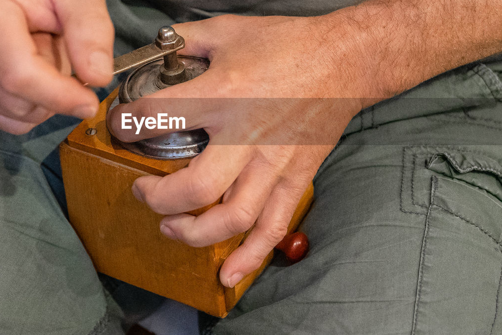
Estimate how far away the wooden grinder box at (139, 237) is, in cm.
94.6
